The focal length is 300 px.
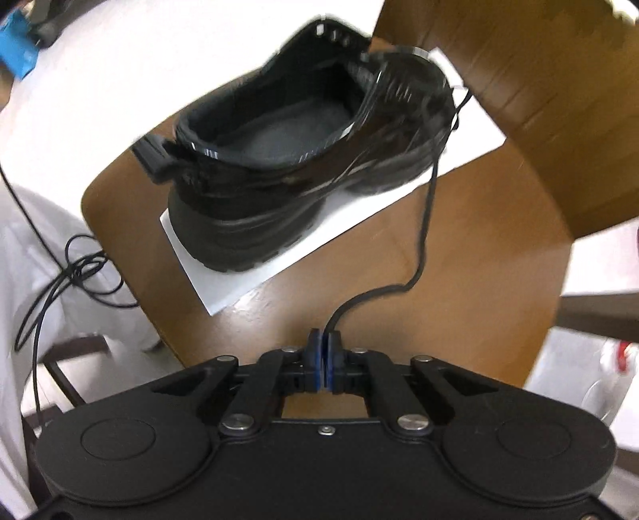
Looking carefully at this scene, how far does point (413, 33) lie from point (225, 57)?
684mm

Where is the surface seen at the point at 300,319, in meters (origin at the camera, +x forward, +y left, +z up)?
(0.194, 0.015, -0.033)

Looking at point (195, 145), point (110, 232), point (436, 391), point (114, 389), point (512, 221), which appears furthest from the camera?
point (114, 389)

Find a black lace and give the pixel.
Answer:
(423, 236)

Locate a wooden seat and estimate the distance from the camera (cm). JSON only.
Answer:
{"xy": [459, 256], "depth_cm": 22.3}

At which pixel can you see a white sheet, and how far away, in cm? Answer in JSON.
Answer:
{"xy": [248, 275], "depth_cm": 19.1}

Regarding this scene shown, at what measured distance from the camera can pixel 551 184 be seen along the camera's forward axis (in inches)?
10.14

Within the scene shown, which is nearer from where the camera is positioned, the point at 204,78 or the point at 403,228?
the point at 403,228

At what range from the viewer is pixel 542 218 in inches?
9.96

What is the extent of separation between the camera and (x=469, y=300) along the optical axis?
0.716 feet

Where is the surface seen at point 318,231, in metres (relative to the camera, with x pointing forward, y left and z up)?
(0.205, 0.004, 0.026)

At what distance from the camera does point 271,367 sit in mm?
87

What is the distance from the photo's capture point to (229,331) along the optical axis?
0.603ft

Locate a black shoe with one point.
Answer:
(303, 159)

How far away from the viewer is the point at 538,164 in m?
0.26

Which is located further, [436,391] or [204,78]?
[204,78]

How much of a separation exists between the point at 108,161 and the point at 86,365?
0.54 meters

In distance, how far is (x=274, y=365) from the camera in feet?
0.29

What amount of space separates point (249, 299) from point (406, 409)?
146 millimetres

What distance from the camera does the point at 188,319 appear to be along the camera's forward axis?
180 mm

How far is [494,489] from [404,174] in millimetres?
208
